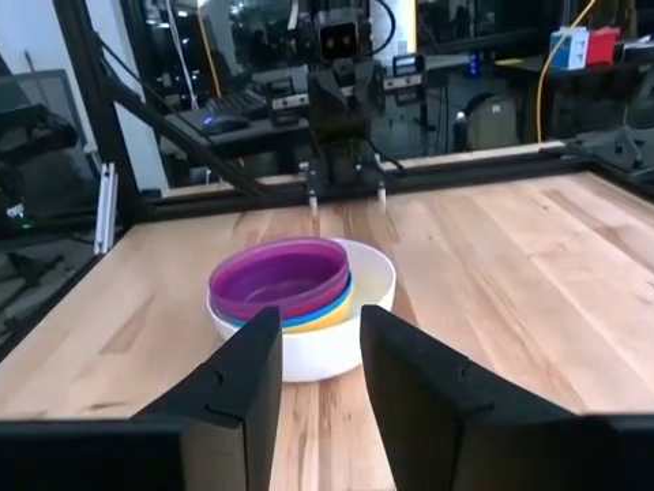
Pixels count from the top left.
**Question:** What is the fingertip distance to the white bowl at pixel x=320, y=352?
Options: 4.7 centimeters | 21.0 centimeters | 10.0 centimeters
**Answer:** 21.0 centimeters

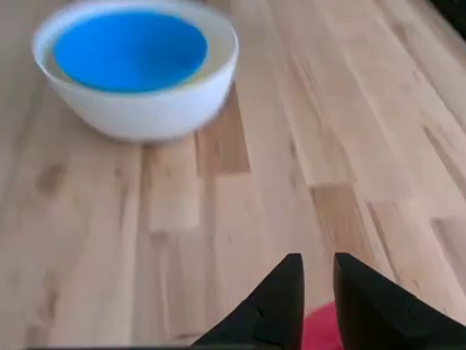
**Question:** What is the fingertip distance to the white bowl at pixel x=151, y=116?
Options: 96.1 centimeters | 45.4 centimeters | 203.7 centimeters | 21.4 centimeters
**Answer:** 21.4 centimeters

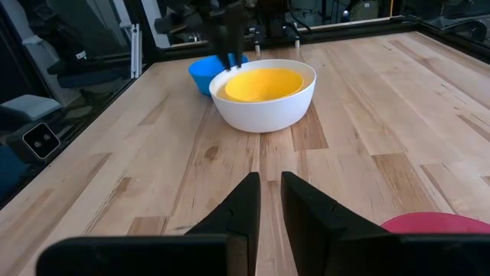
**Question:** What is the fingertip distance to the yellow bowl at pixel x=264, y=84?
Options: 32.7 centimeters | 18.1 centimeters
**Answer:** 32.7 centimeters

